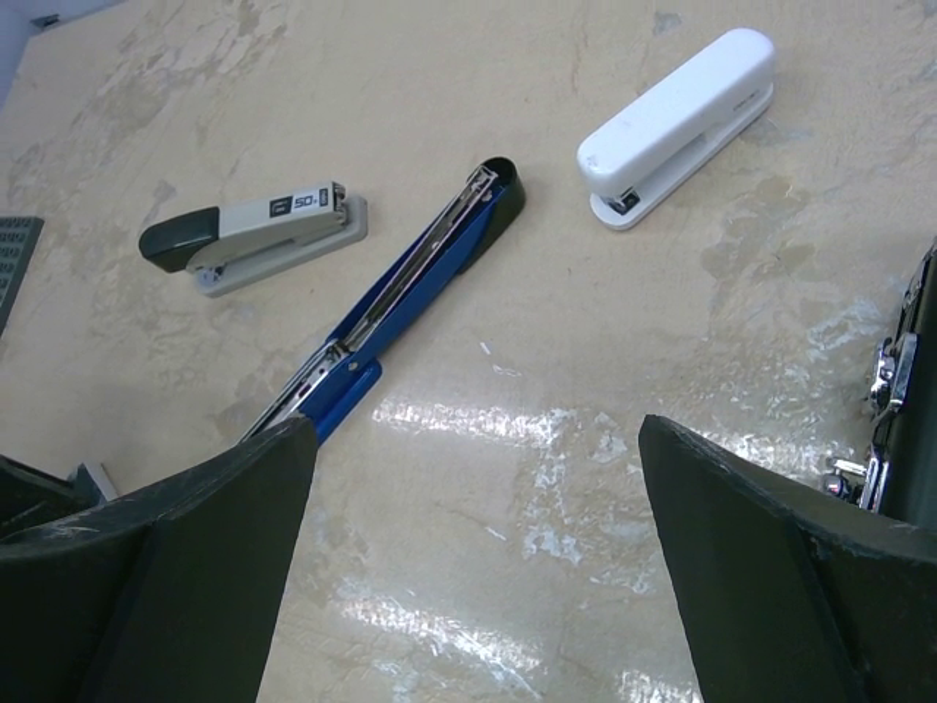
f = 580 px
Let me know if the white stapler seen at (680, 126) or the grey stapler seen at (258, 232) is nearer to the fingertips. white stapler
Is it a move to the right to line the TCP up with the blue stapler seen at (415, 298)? no
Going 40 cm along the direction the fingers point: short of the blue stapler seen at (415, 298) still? no
